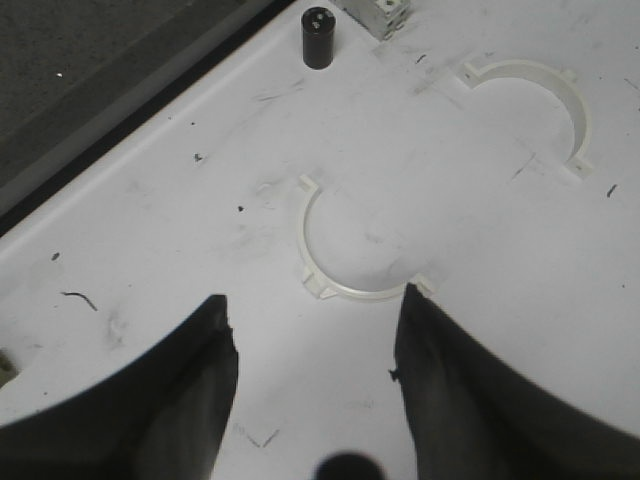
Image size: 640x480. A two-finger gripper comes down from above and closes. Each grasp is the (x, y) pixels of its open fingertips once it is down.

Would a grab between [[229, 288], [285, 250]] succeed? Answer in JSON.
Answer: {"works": false, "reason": "misses"}

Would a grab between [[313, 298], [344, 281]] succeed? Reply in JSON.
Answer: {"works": false, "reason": "slips"}

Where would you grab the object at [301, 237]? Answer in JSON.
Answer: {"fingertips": [[291, 270], [323, 252]]}

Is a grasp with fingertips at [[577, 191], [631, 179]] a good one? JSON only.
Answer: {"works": false, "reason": "misses"}

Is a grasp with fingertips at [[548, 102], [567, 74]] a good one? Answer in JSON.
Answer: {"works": true}

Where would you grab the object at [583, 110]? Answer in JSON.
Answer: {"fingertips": [[529, 92], [579, 79]]}

